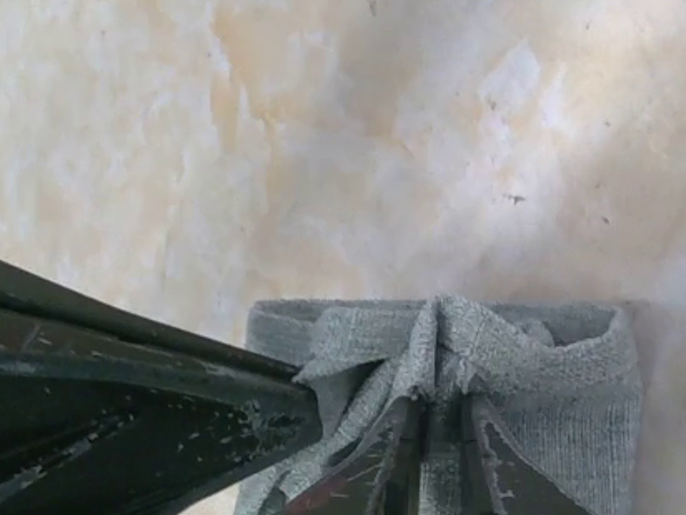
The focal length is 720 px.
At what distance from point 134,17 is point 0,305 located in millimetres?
202

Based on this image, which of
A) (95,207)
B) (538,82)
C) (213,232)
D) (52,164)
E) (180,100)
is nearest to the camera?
(538,82)

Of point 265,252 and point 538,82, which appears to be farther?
point 265,252

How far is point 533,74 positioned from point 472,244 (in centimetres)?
4.2

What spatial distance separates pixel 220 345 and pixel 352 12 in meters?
0.11

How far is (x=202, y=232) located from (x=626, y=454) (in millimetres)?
164

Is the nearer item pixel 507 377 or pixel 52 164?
pixel 507 377

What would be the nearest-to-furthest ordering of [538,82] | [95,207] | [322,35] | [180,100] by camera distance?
[538,82]
[322,35]
[180,100]
[95,207]

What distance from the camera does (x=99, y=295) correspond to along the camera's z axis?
0.989ft

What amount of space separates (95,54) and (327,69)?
14.2cm

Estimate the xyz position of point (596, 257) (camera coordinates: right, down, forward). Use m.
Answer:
(0.054, 0.000, 0.149)

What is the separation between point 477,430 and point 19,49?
1.087ft

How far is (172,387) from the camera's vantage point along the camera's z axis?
126mm

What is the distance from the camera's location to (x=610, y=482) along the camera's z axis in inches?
5.40

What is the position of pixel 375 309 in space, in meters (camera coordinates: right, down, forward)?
(0.007, 0.011, 0.155)

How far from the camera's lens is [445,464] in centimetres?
14.4

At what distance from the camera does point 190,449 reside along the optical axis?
13.4 cm

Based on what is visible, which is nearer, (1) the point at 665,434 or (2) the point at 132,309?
(1) the point at 665,434

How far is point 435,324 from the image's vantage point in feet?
0.48

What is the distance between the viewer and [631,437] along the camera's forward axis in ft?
0.45

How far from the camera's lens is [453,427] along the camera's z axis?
0.14 meters

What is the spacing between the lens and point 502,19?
17.2cm

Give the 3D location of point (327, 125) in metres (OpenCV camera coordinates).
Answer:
(-0.004, -0.038, 0.214)
